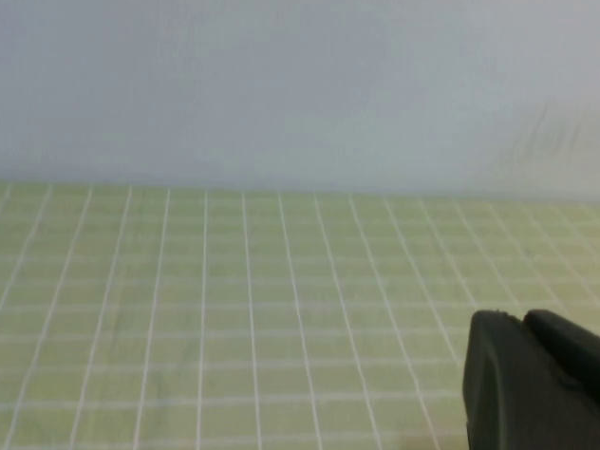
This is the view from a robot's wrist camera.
Operator: Point to a pale wall, then give the depth in m. It may not be in the frame, in which case answer 'can't see it'.
Robot: (301, 82), 0.710m
Operator: What distance separates the point at (531, 301) from the camera?
Robot: 0.656m
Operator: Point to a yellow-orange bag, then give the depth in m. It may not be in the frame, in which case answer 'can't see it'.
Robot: can't see it
